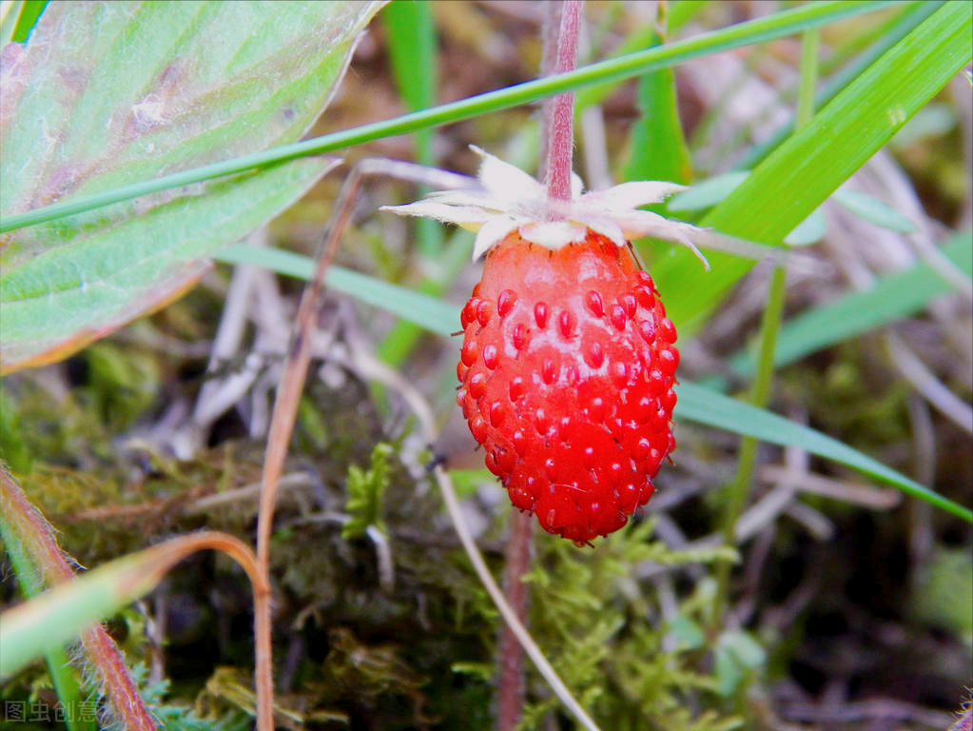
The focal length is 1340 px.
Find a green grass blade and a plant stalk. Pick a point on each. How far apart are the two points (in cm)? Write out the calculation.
Green grass blade: pixel (658, 133), depth ~ 8.7 cm
Plant stalk: pixel (768, 346), depth ~ 8.8 cm
Difference across the image ~ 1.6 cm
Depth difference = 8.8 - 8.7 = 0.1 cm
Distance = sqrt(difference across the image**2 + depth difference**2) = sqrt(1.6**2 + 0.1**2) = 1.6 cm
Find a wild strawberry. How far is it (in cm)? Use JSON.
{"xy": [564, 346], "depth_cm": 6.8}
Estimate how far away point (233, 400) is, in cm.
10.2
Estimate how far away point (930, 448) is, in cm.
11.0
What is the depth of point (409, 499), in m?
0.09
